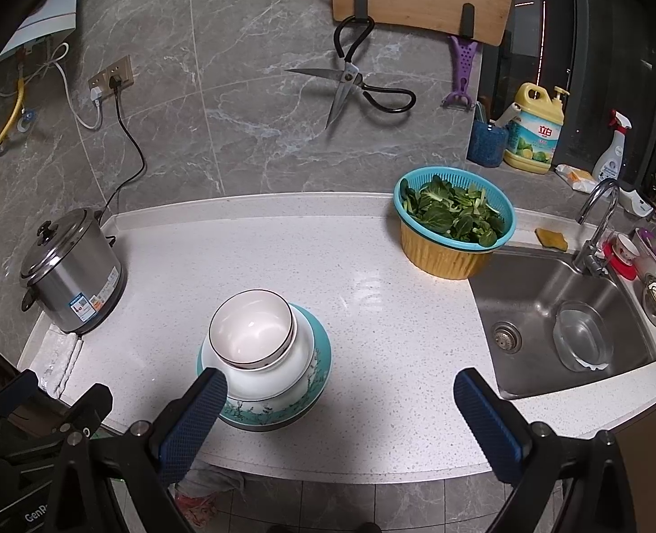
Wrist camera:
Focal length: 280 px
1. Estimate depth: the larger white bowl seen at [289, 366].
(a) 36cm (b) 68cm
(a)
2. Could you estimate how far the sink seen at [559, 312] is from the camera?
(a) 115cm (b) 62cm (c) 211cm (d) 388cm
(b)
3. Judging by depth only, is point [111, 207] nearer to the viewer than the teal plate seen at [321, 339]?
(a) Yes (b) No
(b)
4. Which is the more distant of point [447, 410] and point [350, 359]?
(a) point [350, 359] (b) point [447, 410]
(a)
